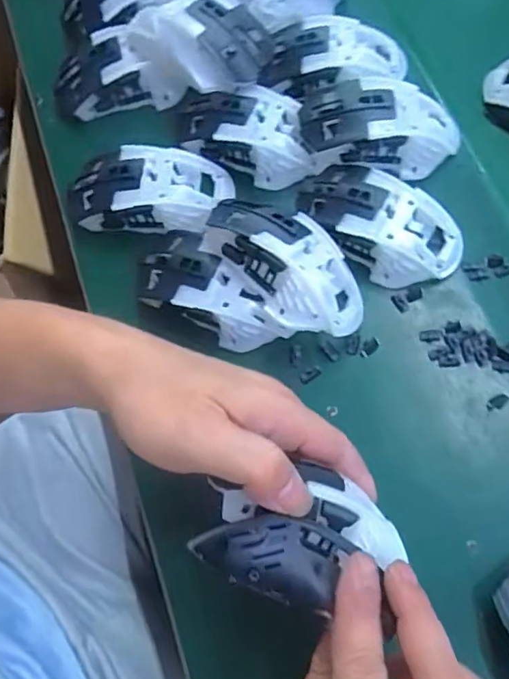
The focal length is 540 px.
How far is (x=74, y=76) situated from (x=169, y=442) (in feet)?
1.11

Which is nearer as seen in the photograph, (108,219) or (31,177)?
(108,219)

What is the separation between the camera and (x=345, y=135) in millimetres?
366

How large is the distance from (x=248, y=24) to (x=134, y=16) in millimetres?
95

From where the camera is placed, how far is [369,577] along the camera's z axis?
0.22m

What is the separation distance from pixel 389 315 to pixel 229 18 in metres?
0.24

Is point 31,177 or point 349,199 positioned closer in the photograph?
point 349,199

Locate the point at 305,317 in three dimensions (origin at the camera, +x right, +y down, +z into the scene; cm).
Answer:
(3.2, -1.3, 33.2)

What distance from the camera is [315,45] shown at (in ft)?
1.32

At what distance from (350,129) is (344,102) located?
23mm

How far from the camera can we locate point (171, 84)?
0.44 metres

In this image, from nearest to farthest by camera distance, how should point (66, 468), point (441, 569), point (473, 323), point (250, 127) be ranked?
point (441, 569)
point (473, 323)
point (250, 127)
point (66, 468)

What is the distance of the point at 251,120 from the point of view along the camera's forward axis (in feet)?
1.27

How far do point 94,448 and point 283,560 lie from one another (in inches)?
10.05

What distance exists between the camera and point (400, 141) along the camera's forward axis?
36.5 cm

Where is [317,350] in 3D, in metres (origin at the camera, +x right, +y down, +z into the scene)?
(0.042, 0.008, 0.357)

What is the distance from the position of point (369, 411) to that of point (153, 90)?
0.985 feet

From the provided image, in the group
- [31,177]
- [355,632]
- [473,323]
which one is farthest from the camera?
[31,177]

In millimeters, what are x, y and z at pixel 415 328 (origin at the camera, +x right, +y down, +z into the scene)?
(107, -7, 353)

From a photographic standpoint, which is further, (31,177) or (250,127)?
(31,177)

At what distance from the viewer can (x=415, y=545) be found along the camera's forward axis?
1.014ft

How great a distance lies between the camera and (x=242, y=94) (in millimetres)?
396

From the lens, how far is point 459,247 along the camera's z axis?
0.36 metres
